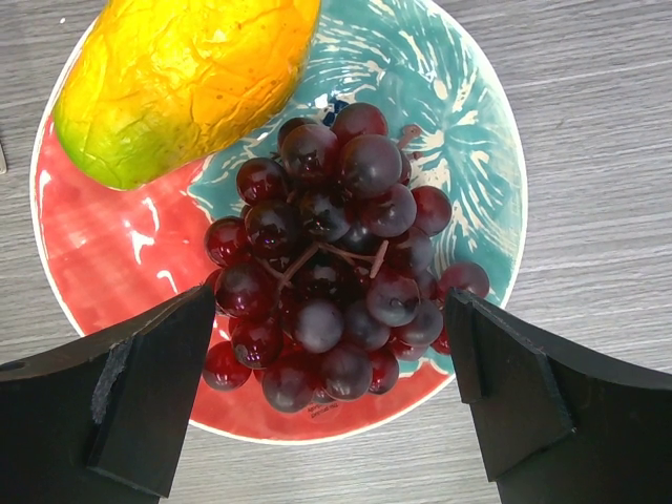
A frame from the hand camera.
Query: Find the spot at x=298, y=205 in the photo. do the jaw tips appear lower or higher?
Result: lower
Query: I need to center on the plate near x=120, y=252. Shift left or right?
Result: left
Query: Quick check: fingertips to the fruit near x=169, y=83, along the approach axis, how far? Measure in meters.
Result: 0.037
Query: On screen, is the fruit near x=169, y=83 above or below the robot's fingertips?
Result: above
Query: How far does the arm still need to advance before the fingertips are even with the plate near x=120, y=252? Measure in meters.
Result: 0.041
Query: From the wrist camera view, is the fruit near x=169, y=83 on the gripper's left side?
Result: yes
